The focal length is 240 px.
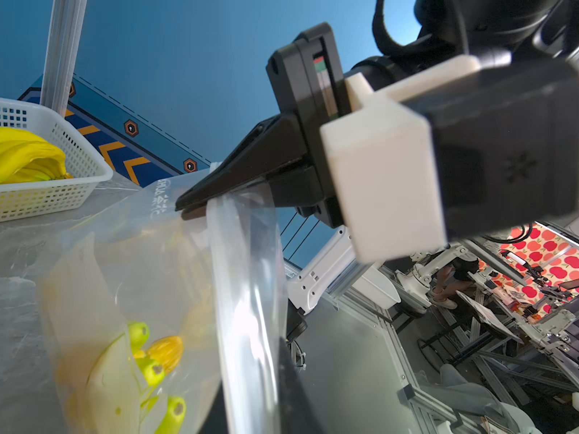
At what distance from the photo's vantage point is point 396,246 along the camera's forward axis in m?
0.07

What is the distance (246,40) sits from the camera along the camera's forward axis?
0.58 m

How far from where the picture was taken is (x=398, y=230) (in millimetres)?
65

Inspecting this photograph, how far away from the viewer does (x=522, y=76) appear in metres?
0.06

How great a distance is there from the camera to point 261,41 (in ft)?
1.90

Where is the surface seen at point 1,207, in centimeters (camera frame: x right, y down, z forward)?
(-46.4, -1.4, 33.8)

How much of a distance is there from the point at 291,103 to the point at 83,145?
58.3 centimetres

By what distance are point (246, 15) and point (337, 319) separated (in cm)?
81.4

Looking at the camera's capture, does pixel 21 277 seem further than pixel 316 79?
Yes

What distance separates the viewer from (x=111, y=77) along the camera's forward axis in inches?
24.02

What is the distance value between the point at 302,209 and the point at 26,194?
18.83 inches

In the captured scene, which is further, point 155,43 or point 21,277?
point 155,43

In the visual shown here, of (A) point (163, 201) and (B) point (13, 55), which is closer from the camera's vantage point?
(A) point (163, 201)

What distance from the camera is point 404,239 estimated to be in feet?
0.22

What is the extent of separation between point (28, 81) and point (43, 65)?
0.06 meters

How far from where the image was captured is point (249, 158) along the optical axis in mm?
130

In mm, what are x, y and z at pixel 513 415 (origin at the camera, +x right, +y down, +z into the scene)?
(831, 700, 1036)
